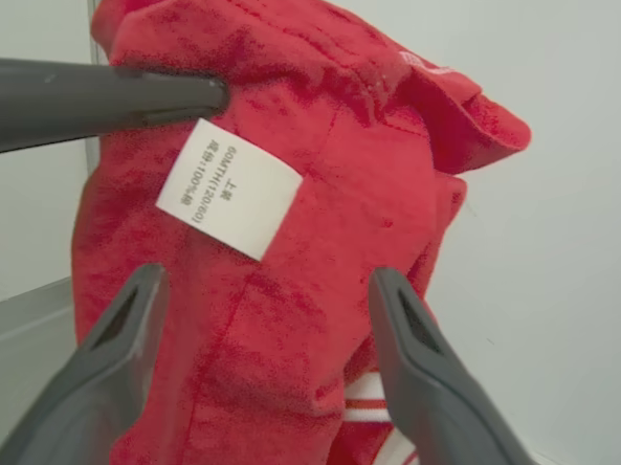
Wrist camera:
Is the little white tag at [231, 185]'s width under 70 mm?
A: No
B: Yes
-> B
